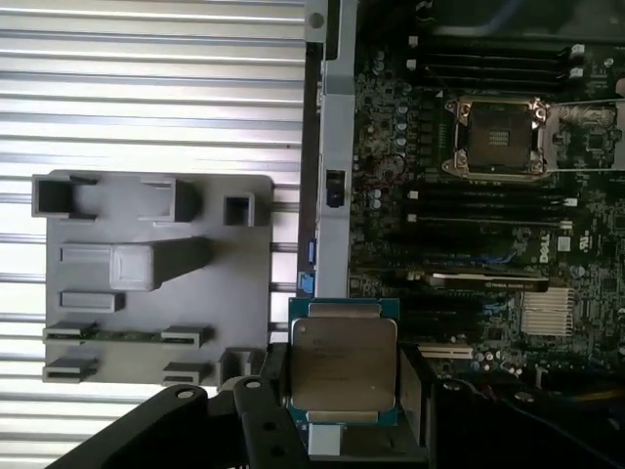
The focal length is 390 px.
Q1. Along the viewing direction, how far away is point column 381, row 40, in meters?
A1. 0.351 m

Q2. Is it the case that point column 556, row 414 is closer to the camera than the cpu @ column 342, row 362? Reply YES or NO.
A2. YES

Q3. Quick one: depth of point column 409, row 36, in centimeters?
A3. 33.5 cm

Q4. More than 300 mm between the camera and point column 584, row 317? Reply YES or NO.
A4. YES

